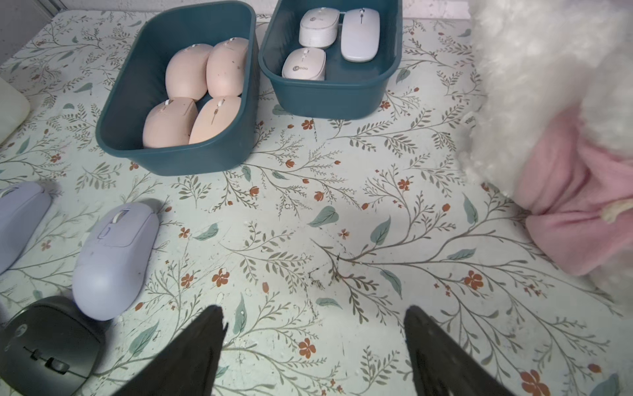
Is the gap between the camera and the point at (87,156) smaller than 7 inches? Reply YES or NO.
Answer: NO
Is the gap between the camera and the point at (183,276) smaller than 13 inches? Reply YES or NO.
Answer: YES
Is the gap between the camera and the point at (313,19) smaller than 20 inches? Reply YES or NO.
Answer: YES
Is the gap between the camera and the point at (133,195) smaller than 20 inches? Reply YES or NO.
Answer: YES
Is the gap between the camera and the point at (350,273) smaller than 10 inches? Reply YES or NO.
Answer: YES
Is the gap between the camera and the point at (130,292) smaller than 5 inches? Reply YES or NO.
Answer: NO
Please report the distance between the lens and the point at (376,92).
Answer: ~10.1 inches
